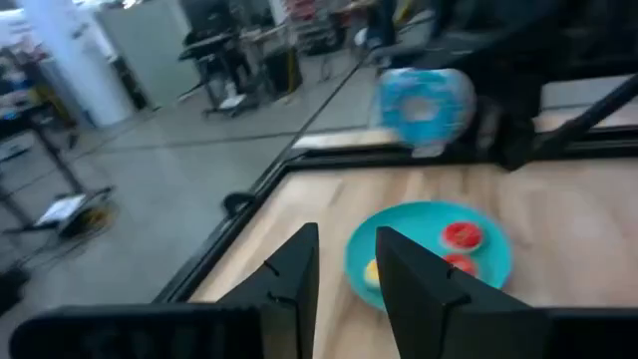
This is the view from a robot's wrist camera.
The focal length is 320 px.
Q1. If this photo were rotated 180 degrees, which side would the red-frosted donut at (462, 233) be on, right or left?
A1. Left

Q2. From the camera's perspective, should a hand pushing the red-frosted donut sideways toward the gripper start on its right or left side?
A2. Right

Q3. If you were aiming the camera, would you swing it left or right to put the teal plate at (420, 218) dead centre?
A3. Right

